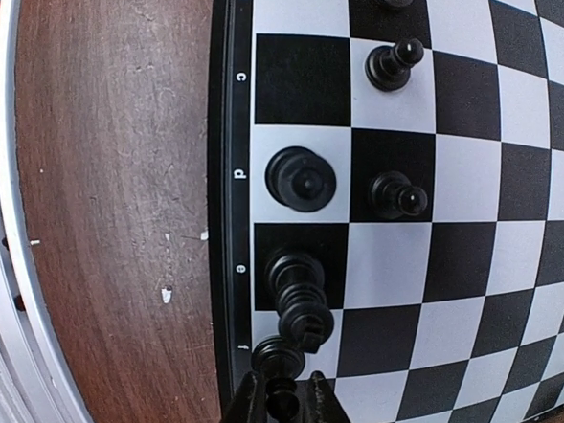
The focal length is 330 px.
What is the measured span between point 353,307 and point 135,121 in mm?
108

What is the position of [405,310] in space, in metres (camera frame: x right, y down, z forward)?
(0.047, 0.037, 0.113)

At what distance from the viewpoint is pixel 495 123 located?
104 millimetres

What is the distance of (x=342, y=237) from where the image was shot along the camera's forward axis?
0.352 ft

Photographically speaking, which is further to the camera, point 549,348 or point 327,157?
point 549,348

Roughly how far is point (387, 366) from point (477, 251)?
2.29 inches

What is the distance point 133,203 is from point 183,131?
0.03 metres

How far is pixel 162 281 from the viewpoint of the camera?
124 mm

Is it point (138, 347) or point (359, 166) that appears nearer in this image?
point (359, 166)

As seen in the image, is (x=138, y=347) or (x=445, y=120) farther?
(x=138, y=347)

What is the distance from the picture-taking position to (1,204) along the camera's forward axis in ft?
0.38

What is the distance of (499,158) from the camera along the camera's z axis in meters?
0.11

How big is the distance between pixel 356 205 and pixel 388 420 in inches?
4.01

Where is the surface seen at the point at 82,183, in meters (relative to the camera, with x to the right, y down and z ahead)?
(-0.082, -0.012, 0.117)

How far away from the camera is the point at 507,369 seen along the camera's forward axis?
0.403ft

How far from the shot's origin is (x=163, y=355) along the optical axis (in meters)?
0.13

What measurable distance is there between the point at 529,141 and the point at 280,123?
0.10m

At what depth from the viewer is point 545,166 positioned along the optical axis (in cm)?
10.8

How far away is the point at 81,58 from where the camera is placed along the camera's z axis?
0.356 feet

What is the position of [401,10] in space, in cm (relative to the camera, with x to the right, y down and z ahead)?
(4.3, -7.3, 9.7)

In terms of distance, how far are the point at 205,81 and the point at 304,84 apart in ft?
0.13
